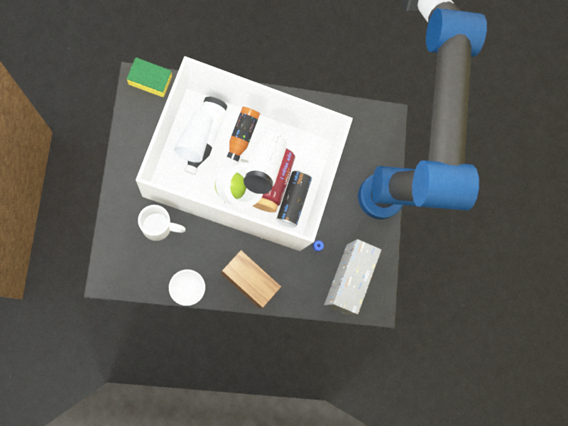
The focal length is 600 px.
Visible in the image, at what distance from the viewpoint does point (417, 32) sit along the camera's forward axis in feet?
8.029

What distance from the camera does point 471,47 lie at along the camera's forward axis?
1208mm

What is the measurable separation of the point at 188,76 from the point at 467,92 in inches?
25.17

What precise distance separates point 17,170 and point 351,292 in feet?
3.658

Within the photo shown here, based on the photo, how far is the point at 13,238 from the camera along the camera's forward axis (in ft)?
6.085

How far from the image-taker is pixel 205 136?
4.449 feet

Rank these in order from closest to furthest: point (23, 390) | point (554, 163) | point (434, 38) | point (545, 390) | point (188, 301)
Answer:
point (434, 38) → point (188, 301) → point (23, 390) → point (545, 390) → point (554, 163)

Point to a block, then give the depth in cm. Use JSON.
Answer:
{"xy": [250, 280], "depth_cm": 134.2}

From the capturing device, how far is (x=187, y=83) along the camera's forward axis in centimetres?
144.9

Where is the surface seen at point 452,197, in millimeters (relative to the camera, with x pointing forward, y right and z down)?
(1071, 303, -27)

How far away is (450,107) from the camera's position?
3.706 feet

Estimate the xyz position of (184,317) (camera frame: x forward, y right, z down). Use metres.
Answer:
(2.105, -0.353, 0.370)

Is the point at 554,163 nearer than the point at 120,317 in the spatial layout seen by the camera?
No

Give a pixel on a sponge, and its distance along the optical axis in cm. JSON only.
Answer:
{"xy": [149, 77], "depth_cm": 143.9}

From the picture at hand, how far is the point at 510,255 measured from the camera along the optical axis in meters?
2.331

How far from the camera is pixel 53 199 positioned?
2.111 meters

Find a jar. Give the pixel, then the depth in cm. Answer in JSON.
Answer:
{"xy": [265, 162], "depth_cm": 126.7}

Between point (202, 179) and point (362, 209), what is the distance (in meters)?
0.403

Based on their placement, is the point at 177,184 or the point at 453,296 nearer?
the point at 177,184

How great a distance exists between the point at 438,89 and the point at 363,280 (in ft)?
1.505
